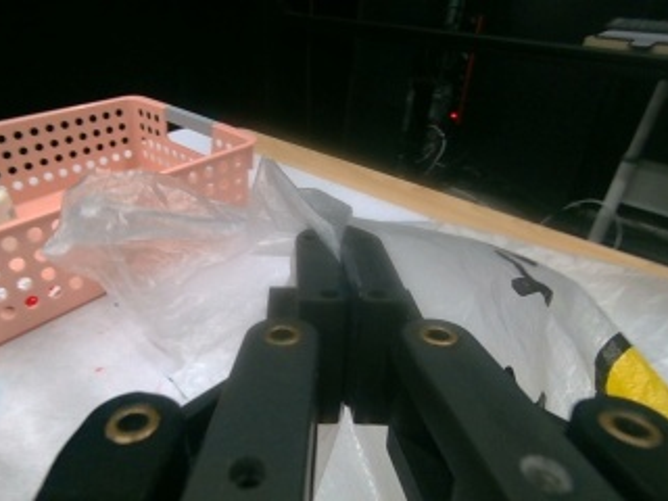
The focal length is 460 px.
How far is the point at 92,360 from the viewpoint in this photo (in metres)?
0.272

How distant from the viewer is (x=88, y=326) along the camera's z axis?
296 millimetres

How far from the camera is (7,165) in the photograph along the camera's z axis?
40.7 centimetres

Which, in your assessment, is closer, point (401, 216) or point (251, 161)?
point (251, 161)

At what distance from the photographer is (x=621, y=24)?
3.742ft

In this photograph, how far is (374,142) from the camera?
1766mm

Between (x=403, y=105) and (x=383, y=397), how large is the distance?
179.9 cm

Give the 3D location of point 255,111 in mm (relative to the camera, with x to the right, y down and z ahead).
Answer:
(-248, -436, 1410)

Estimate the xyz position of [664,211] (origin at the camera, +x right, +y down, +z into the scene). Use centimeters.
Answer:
(98.3, -11.5, 142.9)

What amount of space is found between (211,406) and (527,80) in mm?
1877

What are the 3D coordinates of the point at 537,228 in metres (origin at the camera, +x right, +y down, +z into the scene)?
(0.204, -0.022, 0.475)

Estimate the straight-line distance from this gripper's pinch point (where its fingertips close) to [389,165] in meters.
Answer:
1.805

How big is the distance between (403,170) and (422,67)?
1.354 feet

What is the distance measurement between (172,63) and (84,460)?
1287mm

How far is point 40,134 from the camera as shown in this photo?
42.1cm

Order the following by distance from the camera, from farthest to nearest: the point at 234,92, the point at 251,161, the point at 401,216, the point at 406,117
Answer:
the point at 406,117 > the point at 234,92 > the point at 401,216 > the point at 251,161

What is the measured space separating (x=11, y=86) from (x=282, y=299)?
102.7 cm

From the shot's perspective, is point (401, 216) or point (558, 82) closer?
point (401, 216)

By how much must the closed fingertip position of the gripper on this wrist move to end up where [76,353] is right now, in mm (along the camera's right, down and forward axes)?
(-164, 59, 163)

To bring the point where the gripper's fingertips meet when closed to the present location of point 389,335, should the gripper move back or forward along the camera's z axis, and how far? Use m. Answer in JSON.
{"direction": "back", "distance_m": 0.034}

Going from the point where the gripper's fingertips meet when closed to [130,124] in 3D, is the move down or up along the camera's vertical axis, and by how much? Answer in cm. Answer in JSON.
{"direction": "up", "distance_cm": 14.7}

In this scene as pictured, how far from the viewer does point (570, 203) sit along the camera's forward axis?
167.1 cm

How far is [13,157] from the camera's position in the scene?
409 mm

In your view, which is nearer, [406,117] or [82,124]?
[82,124]

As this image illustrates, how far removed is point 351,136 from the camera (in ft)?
5.699

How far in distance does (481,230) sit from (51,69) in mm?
914

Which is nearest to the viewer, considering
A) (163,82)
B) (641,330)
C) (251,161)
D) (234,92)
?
(641,330)
